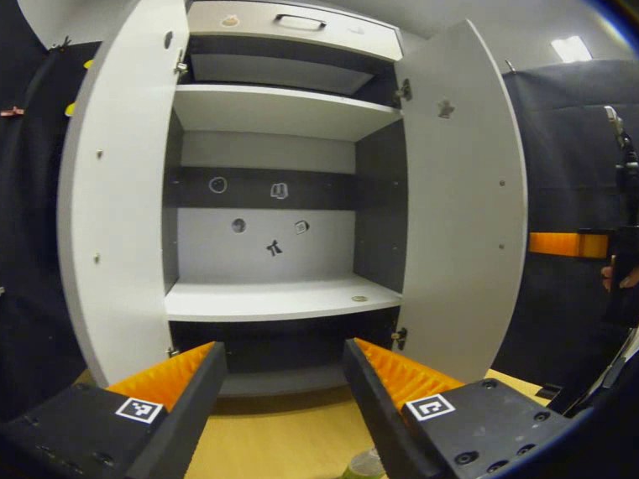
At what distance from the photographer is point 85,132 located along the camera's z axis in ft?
0.43

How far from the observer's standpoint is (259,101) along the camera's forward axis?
1.500ft

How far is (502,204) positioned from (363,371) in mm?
336

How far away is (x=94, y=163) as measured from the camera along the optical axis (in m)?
0.16

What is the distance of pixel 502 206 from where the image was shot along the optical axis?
0.32 meters

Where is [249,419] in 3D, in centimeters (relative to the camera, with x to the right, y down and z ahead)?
(-14.3, 50.0, 49.4)

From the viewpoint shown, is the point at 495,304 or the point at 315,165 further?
the point at 315,165

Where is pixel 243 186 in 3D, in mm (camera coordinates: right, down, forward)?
(-200, -157, 673)

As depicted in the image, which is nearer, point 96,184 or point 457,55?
point 96,184

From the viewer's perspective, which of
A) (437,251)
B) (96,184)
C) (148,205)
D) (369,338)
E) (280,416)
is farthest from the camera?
(369,338)

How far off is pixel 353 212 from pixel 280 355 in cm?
49.7

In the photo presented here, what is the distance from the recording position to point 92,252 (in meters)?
0.17

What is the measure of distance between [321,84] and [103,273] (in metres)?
0.75

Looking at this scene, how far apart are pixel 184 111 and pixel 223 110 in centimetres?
9.1

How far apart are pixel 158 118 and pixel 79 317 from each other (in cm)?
32.5

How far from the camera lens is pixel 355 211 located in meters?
0.79

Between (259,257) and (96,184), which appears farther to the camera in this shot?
(259,257)

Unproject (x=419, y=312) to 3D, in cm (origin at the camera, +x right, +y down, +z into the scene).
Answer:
(20.1, 16.6, 49.3)

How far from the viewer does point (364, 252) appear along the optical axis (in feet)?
2.46

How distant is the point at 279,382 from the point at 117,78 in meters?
0.64

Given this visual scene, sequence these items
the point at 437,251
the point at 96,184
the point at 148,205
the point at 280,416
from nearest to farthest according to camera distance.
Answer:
the point at 96,184 → the point at 148,205 → the point at 437,251 → the point at 280,416

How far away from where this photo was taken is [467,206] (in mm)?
384

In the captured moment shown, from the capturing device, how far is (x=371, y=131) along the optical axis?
2.145 feet
